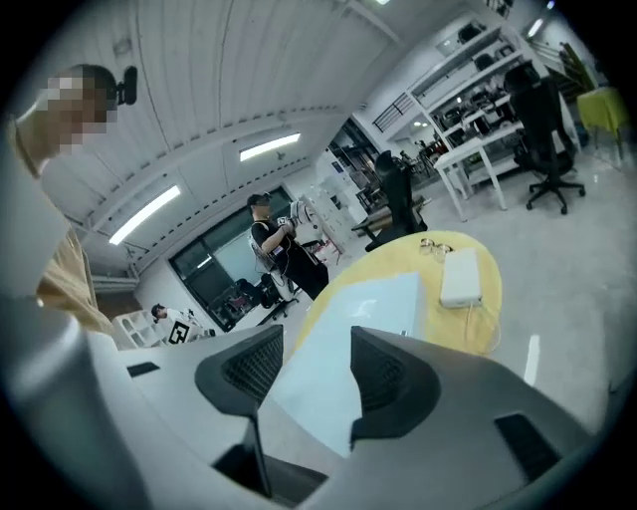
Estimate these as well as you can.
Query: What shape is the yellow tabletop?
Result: Rounded, like a circle or oval
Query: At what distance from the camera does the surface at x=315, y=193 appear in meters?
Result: 3.6 m.
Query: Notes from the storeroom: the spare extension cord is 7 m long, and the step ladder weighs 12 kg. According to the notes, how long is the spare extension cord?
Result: The spare extension cord is 7 m long.
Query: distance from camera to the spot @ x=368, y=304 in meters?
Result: 0.3 m.
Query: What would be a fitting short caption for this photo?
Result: Gripper's view of a busy workshop
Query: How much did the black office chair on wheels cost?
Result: Can't tell from the photo
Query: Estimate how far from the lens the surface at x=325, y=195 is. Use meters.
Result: 3.8 m.
